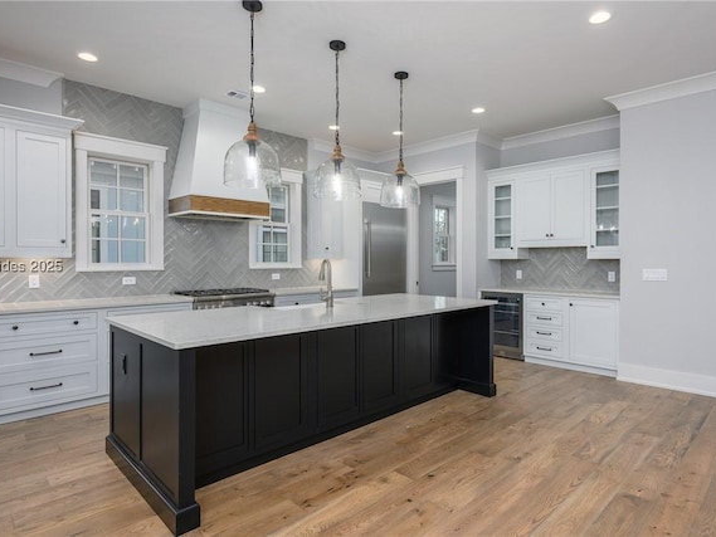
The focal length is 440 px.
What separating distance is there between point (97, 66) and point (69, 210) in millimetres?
1264

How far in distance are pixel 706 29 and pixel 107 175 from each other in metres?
5.32

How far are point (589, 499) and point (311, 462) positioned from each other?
1577 mm

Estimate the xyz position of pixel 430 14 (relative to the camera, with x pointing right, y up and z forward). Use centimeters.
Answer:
(49, 171, 298)

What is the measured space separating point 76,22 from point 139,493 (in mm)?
3116

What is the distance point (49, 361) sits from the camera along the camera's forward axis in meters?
3.64

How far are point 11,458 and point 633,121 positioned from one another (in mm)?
5892

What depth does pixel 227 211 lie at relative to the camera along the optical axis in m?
4.70

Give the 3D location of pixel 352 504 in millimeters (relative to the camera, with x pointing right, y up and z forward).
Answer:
(-25, -1220, 2286)

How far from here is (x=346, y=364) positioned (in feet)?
10.3

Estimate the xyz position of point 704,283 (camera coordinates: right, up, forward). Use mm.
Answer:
(3197, -140, 4025)

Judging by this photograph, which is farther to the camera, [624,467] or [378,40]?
[378,40]

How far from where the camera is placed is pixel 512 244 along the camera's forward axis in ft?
19.0

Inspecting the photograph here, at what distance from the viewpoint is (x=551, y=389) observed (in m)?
4.27

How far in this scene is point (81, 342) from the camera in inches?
149

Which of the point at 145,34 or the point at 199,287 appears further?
the point at 199,287

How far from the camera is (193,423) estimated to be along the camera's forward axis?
2147mm

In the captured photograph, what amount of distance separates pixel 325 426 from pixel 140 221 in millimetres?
3129

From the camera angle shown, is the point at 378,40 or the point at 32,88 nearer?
the point at 378,40

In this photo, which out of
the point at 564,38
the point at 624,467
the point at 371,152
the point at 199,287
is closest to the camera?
the point at 624,467

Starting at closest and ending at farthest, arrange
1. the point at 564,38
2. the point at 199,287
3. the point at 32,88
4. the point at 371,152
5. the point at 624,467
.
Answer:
the point at 624,467 < the point at 564,38 < the point at 32,88 < the point at 199,287 < the point at 371,152

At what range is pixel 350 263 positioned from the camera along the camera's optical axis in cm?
630

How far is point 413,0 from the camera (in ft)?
9.29
